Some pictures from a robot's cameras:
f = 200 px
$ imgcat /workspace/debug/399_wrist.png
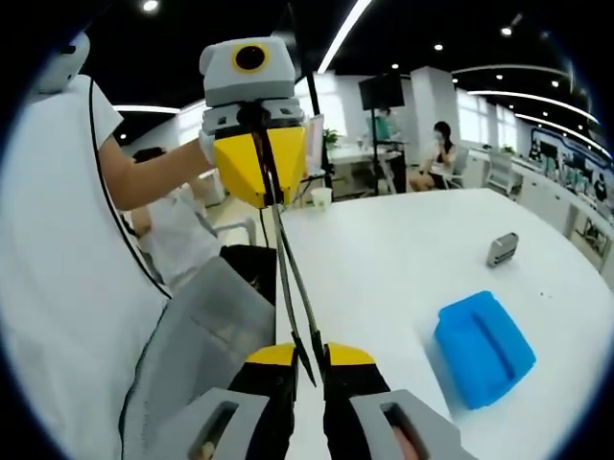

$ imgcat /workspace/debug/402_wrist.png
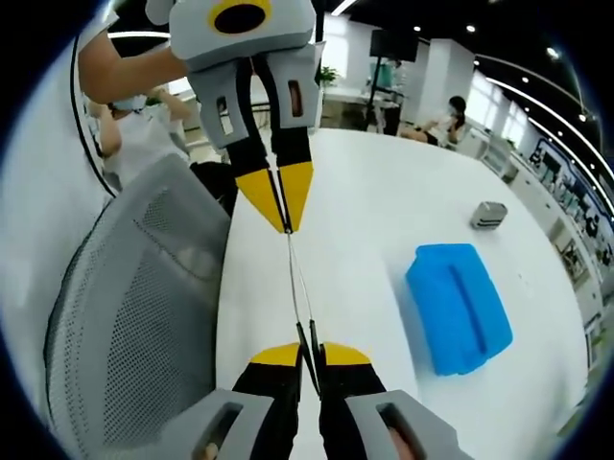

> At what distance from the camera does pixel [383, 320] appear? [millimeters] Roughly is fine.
220mm
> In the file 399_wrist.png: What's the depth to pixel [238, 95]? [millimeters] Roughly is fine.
127mm
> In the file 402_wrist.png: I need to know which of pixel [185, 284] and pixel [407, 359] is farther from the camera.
pixel [185, 284]
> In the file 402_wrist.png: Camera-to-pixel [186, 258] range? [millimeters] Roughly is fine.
247mm
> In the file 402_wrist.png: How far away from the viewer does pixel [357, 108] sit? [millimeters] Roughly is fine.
2077mm
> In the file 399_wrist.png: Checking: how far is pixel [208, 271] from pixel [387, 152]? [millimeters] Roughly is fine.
2301mm
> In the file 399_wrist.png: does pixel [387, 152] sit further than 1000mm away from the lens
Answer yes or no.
yes
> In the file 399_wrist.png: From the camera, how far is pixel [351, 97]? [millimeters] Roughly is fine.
3580mm
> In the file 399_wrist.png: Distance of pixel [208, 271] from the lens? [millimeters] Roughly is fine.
289mm
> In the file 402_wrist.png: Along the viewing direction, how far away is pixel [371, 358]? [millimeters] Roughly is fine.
191mm
